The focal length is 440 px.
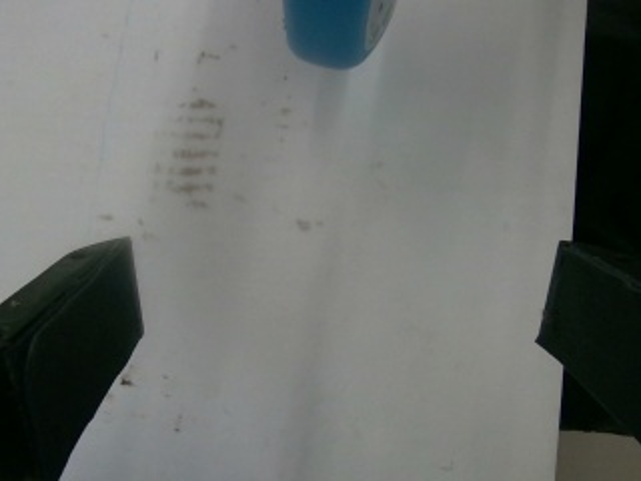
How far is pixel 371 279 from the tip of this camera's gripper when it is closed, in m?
0.156

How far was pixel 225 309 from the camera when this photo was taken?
26.4 centimetres

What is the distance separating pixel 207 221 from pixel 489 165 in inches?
7.08

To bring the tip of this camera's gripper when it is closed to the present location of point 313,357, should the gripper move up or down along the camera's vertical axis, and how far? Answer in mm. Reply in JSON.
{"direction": "down", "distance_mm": 63}

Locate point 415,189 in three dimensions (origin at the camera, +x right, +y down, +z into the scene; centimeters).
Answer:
(5.9, -3.2, 27.4)

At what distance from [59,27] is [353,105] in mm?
209

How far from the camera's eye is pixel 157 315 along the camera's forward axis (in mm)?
263

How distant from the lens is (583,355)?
83 millimetres

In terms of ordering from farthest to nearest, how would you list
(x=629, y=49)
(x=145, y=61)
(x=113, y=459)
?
(x=629, y=49) > (x=145, y=61) > (x=113, y=459)

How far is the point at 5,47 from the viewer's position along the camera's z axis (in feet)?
0.934

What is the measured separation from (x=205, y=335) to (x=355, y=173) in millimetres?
137

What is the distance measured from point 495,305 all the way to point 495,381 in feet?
0.146

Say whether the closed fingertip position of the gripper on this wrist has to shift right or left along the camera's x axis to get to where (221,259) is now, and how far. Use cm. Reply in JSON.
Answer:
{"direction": "left", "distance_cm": 6.5}

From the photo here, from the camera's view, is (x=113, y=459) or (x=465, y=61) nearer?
(x=113, y=459)

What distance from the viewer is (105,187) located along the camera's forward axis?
27.3cm

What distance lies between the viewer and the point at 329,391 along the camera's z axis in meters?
0.258

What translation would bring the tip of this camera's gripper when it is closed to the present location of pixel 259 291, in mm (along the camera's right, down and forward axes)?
(-41, 24, 151)

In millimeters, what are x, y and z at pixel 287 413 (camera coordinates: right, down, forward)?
(-20, 103, 257)

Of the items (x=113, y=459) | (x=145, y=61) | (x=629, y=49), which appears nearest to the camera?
(x=113, y=459)

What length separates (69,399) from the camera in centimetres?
6.8

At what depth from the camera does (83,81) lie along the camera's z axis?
28.2cm

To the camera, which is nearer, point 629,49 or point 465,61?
point 465,61

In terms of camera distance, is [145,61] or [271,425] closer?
[271,425]

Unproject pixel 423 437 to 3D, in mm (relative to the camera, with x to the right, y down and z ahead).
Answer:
(60, 115, 256)

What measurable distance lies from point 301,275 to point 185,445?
123mm

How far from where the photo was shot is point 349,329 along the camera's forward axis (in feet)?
0.863
